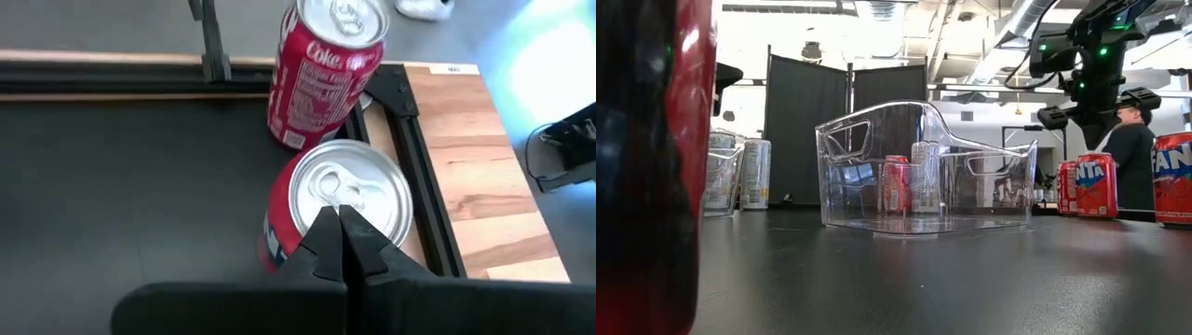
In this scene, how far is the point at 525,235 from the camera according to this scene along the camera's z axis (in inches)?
11.13

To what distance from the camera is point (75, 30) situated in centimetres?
111.4

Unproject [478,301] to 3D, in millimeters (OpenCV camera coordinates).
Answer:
(20, 15, 34)

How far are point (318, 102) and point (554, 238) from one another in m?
1.446

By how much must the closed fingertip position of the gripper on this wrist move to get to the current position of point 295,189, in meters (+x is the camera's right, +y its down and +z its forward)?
(-0.013, -0.009, 0.022)

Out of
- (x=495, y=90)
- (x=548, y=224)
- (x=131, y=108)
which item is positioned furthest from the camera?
(x=495, y=90)

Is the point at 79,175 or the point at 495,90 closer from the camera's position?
the point at 79,175

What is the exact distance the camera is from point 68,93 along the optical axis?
0.812ft

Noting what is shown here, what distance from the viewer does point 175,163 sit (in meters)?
0.248

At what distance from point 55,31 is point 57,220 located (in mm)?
1248

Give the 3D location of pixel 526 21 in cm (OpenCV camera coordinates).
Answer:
(134.2, -87.7, 177.8)

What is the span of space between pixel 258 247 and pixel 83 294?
0.394 feet

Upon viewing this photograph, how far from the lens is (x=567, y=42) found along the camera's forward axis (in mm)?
1775

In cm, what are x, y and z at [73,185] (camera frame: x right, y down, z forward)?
(-17.1, 1.3, 22.4)

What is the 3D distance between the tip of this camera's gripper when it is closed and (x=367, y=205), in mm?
27

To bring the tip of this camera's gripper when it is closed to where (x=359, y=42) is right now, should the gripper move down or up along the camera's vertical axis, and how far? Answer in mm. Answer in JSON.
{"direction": "up", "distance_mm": 88}

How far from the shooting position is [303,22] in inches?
6.46

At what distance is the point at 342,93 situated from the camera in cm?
19.0

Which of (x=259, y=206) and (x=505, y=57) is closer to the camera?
(x=259, y=206)

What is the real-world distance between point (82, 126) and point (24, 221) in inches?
3.18

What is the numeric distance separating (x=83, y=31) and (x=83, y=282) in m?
1.289

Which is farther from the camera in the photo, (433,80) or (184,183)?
(433,80)

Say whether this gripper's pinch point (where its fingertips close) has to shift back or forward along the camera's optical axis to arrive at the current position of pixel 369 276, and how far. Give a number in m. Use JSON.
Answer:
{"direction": "back", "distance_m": 0.047}

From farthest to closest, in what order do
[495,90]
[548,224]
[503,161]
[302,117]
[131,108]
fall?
1. [495,90]
2. [548,224]
3. [503,161]
4. [131,108]
5. [302,117]

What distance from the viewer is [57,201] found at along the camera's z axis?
0.217 meters

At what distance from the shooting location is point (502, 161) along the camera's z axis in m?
0.312

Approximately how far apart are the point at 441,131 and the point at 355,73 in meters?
0.178
